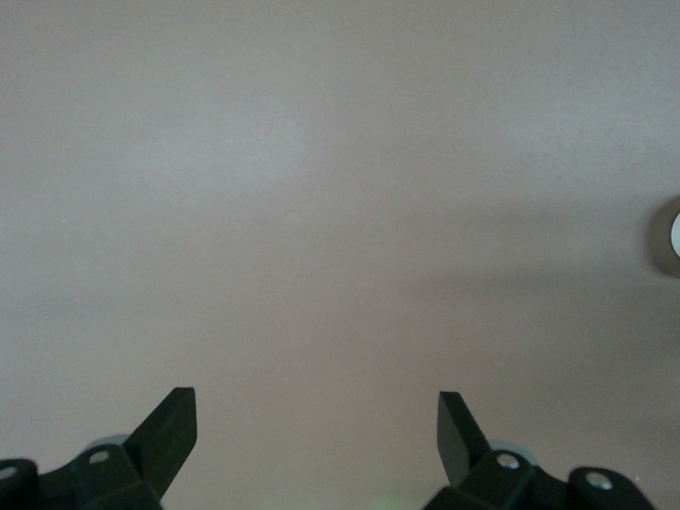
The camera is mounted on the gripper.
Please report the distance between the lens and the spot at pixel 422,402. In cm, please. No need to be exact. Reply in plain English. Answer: From where the picture was taken, the spot at pixel 422,402 is about 63cm away.
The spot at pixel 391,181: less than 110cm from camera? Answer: Yes
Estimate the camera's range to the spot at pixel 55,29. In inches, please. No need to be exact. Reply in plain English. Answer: The camera is separated from the spot at pixel 55,29 by 22in.
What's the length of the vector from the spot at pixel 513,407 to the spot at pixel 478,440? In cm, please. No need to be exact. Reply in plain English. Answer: The distance separating the spot at pixel 513,407 and the spot at pixel 478,440 is roughly 58cm.
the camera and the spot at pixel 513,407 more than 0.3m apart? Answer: Yes
